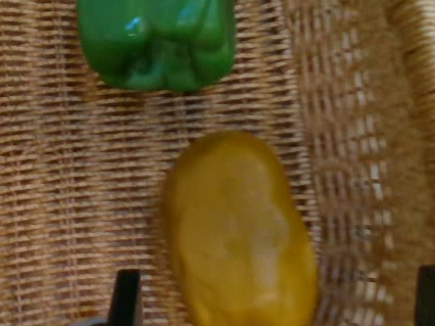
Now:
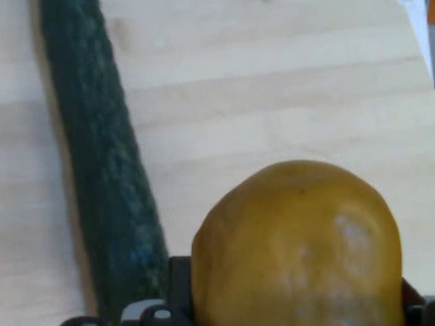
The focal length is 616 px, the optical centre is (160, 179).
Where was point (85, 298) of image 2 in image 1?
out of view
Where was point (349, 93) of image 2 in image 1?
out of view
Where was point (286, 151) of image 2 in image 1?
out of view
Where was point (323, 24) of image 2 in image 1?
out of view
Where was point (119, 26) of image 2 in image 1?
out of view
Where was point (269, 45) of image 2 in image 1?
out of view
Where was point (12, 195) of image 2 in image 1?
out of view
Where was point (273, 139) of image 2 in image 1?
out of view
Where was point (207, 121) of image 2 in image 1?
out of view
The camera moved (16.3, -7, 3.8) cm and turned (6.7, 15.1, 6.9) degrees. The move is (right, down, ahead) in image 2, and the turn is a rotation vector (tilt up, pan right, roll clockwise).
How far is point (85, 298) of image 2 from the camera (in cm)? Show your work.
Match in image 1: out of view, so can't triangulate
Depth by eye ≈ 31.2 cm
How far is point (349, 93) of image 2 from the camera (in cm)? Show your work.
Match in image 1: out of view, so can't triangulate
Depth by eye ≈ 37.5 cm
